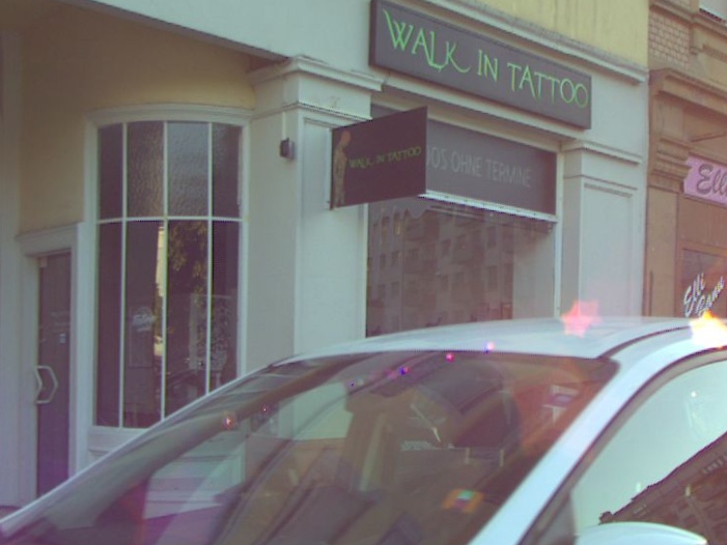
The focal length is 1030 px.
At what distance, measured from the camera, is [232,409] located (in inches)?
117

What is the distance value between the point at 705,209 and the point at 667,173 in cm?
77

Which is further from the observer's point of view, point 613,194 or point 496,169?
point 613,194

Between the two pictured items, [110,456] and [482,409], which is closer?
[482,409]

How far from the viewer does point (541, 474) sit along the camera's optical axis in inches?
124

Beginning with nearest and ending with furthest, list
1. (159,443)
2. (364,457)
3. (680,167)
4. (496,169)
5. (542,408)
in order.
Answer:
(542,408) → (159,443) → (364,457) → (496,169) → (680,167)

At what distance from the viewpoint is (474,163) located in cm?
966

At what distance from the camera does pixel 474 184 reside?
31.4 feet

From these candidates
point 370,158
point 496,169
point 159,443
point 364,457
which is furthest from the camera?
point 496,169

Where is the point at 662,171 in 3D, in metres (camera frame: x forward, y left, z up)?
(11.33, -3.15, 1.00)

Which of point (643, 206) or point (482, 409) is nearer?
point (482, 409)

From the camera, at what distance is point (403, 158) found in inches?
297

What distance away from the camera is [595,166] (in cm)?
1055

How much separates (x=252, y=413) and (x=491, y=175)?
708cm

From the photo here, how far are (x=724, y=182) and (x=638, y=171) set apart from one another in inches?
68.0

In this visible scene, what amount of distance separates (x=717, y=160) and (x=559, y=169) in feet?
9.05

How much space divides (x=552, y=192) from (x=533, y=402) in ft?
28.1

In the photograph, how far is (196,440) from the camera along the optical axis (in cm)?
280

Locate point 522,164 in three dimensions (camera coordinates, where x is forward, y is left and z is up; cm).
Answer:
(1042, -155, 100)

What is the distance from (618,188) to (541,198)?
101 cm

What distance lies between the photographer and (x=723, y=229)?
12.2 metres

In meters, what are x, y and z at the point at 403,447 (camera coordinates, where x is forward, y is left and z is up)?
(3.58, -0.14, -0.59)

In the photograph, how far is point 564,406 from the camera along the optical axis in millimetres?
2061
